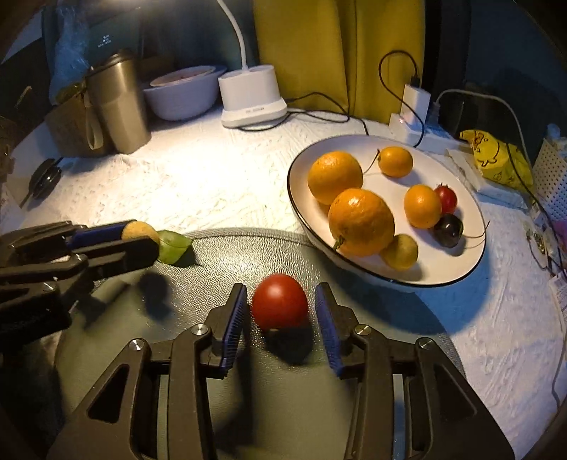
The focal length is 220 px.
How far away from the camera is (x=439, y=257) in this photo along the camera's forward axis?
134 mm

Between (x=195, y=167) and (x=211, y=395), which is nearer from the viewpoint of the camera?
(x=211, y=395)

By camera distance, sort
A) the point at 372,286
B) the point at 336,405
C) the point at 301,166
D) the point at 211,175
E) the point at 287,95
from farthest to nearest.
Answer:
the point at 287,95, the point at 211,175, the point at 301,166, the point at 372,286, the point at 336,405

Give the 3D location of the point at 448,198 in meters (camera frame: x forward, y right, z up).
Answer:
(0.146, 0.144, 0.029)

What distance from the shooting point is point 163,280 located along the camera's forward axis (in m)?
0.14

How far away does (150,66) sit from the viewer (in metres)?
0.28

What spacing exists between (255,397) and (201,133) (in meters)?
0.32

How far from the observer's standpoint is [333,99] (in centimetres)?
31.4

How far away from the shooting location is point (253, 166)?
0.729 feet

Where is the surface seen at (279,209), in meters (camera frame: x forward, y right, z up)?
(0.181, -0.001, 0.018)

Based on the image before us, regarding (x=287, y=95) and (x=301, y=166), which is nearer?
(x=301, y=166)

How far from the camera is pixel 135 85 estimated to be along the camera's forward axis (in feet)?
0.66

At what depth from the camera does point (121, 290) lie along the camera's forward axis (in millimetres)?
130

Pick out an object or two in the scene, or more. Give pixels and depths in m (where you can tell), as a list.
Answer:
- white plate (437, 263): 0.130 m
- yellow packet (496, 156)
- green leaf (173, 245): 0.147 m
- white bowl (181, 97): 0.266 m
- mat (248, 372): 0.101 m
- red tomato (279, 302): 0.103 m

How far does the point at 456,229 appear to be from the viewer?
127mm

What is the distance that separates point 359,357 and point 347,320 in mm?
20

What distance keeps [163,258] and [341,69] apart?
0.34 m

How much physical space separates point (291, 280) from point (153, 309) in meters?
0.10
